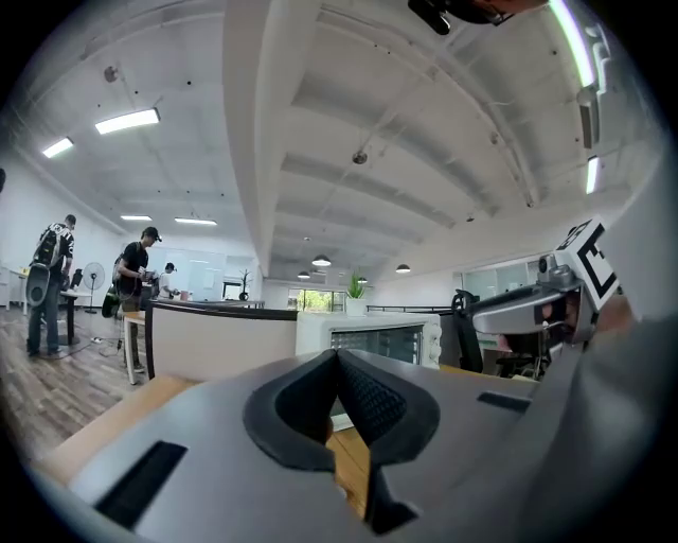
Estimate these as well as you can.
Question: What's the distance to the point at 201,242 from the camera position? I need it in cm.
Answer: 396

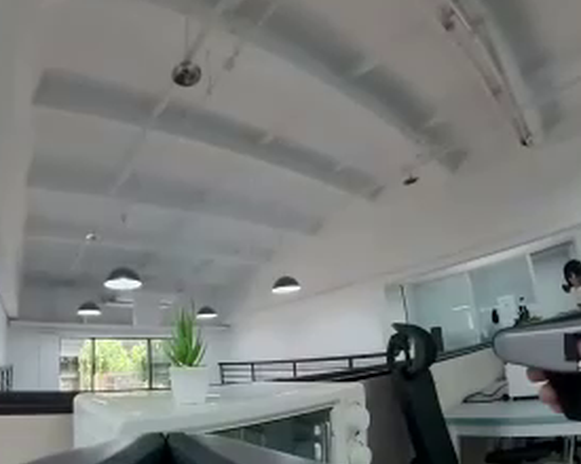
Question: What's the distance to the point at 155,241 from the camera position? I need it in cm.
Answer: 532

